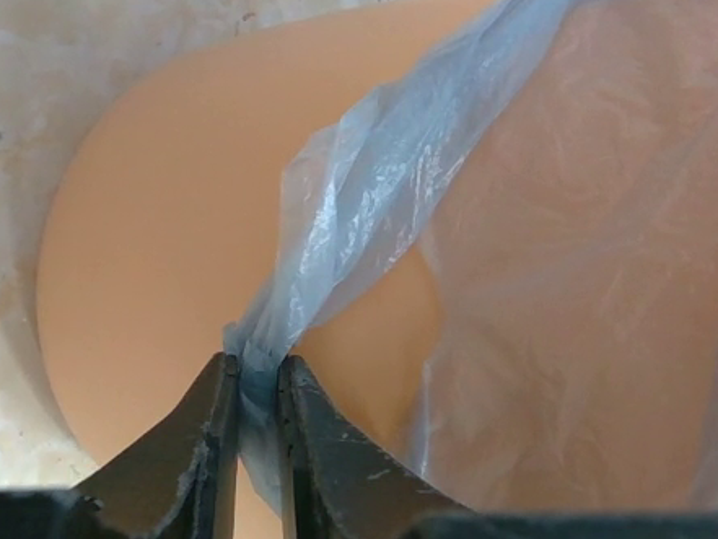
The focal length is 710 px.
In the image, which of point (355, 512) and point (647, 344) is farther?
point (647, 344)

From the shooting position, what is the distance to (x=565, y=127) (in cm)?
15.2

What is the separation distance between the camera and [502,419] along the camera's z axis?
0.14 m

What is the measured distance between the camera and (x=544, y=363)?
143 mm

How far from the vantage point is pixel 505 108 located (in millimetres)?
154

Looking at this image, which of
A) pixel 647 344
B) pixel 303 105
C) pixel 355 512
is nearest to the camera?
pixel 355 512

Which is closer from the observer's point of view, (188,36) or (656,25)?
(656,25)

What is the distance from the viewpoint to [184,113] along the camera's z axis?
20.9 centimetres

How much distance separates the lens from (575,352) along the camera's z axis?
0.14m

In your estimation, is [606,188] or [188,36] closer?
[606,188]

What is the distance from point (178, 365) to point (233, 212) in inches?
1.87

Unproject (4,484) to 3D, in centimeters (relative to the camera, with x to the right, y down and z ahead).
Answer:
(-13.8, 8.4, 25.5)

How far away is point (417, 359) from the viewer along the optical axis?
0.495 ft

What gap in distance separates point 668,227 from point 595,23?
4.6 cm

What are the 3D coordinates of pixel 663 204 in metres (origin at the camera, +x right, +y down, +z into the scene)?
(0.057, -0.012, 0.144)

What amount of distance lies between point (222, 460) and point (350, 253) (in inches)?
2.42

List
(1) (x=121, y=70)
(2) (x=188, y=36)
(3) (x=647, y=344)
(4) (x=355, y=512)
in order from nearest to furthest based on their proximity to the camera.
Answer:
(4) (x=355, y=512), (3) (x=647, y=344), (1) (x=121, y=70), (2) (x=188, y=36)

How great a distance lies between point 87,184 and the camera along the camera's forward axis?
238 millimetres

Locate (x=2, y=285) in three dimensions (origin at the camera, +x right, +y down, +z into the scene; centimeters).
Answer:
(-13.3, 0.6, 24.6)

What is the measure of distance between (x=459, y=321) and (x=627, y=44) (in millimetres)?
66

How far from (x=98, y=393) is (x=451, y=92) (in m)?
0.15

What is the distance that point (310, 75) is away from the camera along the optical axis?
178mm

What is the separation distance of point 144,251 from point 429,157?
0.10 m
